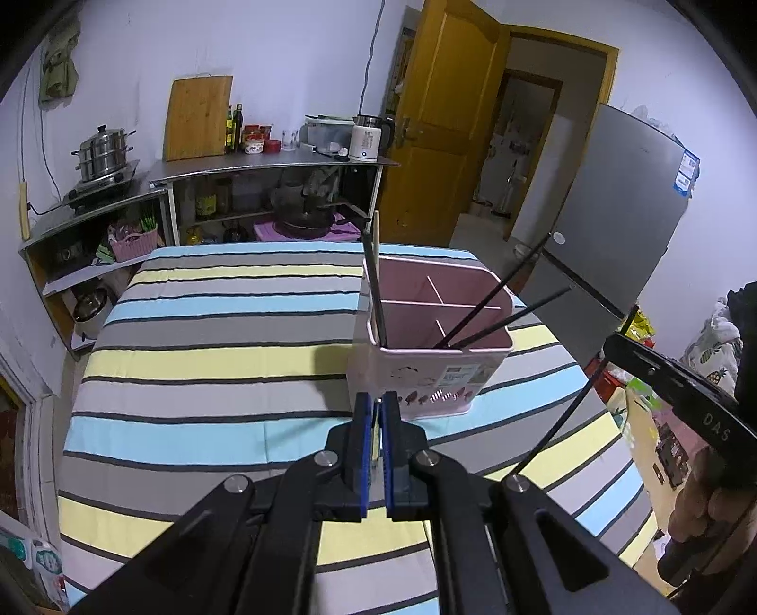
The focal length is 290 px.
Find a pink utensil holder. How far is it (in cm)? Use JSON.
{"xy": [440, 304], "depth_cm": 26.6}
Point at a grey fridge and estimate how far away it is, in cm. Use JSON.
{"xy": [600, 261], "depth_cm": 89.5}
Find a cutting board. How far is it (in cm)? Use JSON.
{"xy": [195, 118], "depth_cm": 92.1}
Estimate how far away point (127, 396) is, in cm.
23.4
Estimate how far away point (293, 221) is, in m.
1.350
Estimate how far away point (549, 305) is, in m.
1.156
